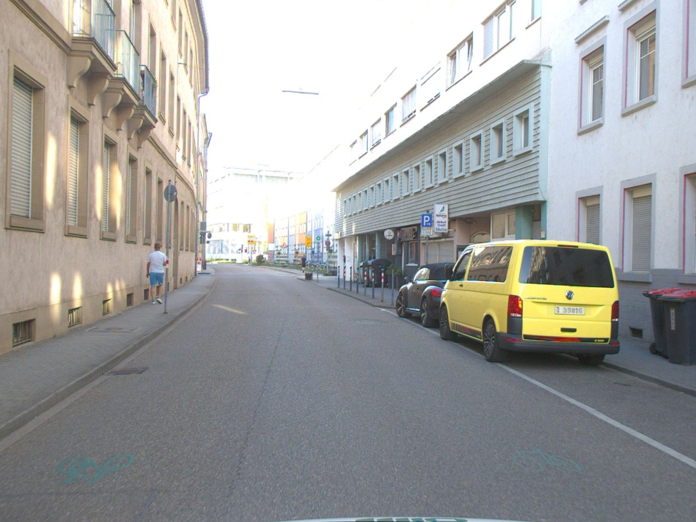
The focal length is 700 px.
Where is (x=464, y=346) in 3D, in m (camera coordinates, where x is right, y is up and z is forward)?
(2.19, -1.52, 13.09)

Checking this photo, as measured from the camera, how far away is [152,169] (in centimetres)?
2225

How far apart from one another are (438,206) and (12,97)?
1758 cm

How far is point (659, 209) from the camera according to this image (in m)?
12.7

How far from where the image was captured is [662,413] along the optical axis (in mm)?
7493

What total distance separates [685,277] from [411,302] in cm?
776

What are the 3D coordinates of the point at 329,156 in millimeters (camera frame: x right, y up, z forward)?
(-1980, 10882, 77034)

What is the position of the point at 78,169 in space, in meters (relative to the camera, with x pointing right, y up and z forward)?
(-5.39, 1.74, 14.27)

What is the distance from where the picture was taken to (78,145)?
46.7 ft

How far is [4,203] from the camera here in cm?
993

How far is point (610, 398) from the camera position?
8.26 m

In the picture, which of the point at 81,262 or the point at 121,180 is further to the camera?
the point at 121,180

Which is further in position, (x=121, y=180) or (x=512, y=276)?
(x=121, y=180)

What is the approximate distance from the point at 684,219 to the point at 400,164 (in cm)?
2225

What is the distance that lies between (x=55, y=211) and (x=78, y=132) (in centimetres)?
270

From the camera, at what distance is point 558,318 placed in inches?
410

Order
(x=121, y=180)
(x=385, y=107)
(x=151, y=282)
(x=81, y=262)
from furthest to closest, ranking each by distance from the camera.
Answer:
(x=385, y=107) → (x=151, y=282) → (x=121, y=180) → (x=81, y=262)

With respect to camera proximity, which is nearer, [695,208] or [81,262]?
[695,208]

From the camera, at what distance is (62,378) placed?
8.53 meters

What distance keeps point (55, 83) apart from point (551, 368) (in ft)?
30.4

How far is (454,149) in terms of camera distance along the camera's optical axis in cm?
2511

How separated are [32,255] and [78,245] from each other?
2538mm

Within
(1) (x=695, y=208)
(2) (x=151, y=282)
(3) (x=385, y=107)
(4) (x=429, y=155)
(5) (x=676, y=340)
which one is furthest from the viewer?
(3) (x=385, y=107)
